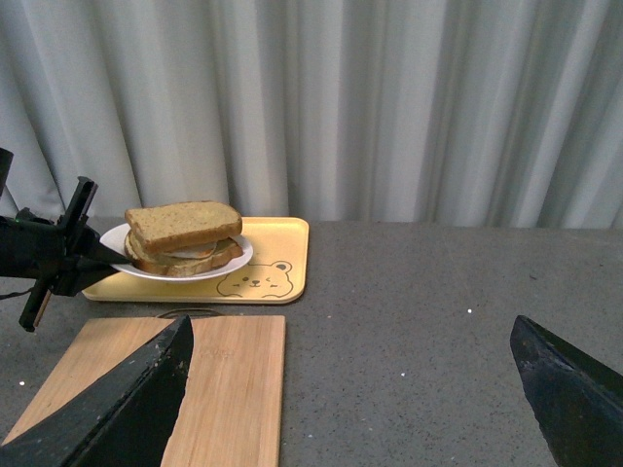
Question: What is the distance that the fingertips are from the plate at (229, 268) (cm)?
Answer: 42.9

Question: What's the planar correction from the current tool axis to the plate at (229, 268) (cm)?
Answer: 11.9 left; 22.1 down

